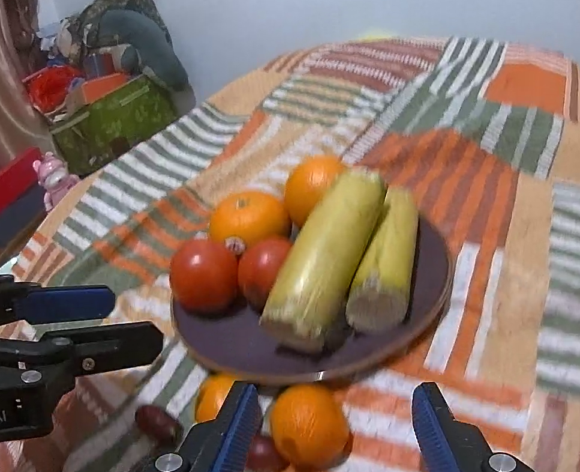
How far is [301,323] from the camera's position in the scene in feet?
0.571

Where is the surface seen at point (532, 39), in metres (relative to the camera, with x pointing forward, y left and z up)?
(0.930, -0.771, 0.716)

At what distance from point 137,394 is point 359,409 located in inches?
5.43

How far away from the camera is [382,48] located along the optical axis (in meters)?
0.569

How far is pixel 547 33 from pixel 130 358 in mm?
1398

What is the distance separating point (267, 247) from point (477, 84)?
0.424 m

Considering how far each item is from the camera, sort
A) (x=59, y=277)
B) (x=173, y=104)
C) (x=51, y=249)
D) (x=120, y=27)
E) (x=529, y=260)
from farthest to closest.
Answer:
(x=173, y=104)
(x=120, y=27)
(x=51, y=249)
(x=59, y=277)
(x=529, y=260)

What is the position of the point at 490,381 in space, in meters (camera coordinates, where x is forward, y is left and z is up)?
(0.162, -0.104, -0.073)

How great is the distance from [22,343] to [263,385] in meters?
0.132

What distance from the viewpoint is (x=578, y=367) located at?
0.503ft

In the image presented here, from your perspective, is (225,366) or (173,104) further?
(173,104)

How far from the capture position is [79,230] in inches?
15.72

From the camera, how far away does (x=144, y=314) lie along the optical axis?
0.865ft

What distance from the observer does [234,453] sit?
78mm

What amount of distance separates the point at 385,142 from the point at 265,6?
1.188m

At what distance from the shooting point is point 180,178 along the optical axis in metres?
0.444

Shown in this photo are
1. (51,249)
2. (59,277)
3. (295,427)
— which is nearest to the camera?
(295,427)

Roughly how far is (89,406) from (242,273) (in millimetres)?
134

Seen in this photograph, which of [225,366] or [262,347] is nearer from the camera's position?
[225,366]

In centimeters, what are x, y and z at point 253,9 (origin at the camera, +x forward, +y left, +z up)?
(127.0, 16.7, 90.2)

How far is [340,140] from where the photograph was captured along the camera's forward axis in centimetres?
39.3

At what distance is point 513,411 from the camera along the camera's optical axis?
14.3cm
